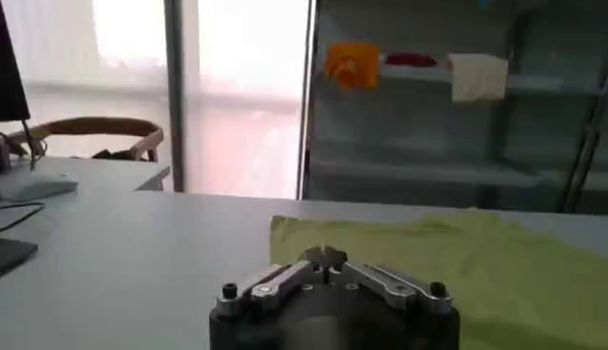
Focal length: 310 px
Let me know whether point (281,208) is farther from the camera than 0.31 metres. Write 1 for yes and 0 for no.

1

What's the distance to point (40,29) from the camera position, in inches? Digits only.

62.0

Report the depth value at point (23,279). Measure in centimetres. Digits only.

34.2

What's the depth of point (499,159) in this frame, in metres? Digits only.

1.461

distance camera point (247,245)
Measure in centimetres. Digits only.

44.3

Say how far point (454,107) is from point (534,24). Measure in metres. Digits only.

0.433

